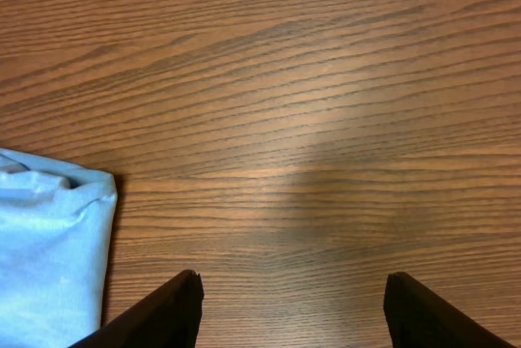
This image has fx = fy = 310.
In the photo, does the blue fabric @ column 51, row 198 appear to the left of the hand? Return JSON. Answer: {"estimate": true}
how far ahead of the gripper tips is the blue fabric @ column 51, row 198 along its axis
I need it in mm. Return JSON. Answer: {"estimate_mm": 166}
